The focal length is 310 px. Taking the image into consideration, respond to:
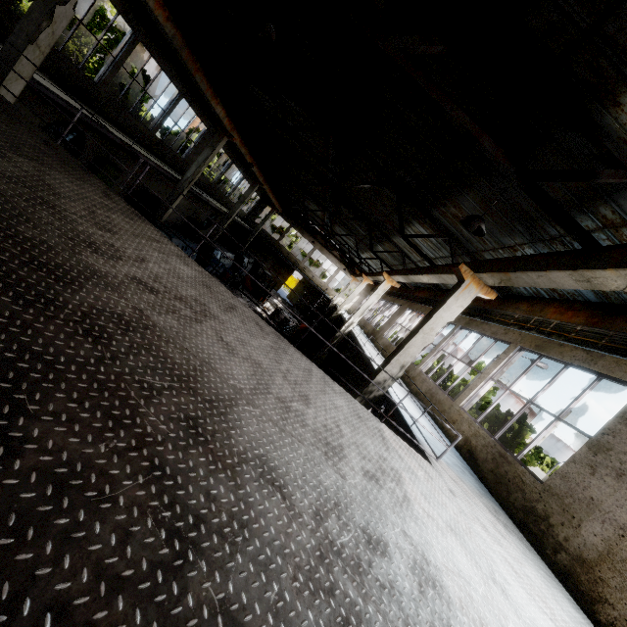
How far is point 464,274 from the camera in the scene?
801 cm

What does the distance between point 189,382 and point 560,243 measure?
8.93 meters

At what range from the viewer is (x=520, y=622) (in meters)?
2.72

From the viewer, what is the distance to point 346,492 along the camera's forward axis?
2.39 meters

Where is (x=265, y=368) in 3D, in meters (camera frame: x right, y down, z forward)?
(-0.50, 0.58, 3.29)

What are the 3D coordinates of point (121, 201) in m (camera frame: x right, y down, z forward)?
(-2.83, -1.66, 4.63)

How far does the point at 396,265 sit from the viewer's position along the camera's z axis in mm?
23312

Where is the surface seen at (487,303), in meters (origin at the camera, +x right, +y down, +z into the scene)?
(7.27, -0.43, 13.10)

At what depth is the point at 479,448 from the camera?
8.03 meters

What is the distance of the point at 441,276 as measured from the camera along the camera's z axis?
10.4m

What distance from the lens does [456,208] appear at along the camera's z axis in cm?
990

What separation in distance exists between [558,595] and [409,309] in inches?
717

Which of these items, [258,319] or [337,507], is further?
[258,319]

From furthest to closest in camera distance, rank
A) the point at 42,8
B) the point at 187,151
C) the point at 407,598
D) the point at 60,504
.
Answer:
the point at 187,151 → the point at 42,8 → the point at 407,598 → the point at 60,504

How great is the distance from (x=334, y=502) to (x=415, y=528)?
3.67 feet

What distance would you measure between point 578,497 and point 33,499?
761 cm

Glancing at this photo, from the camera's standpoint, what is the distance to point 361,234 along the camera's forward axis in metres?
24.0

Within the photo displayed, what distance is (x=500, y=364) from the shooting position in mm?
9695

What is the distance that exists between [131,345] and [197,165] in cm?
1850

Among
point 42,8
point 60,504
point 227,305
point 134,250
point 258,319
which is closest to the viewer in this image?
point 60,504

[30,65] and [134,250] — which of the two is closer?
[134,250]

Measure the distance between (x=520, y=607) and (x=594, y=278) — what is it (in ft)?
14.1

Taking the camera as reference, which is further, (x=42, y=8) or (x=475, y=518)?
(x=42, y=8)
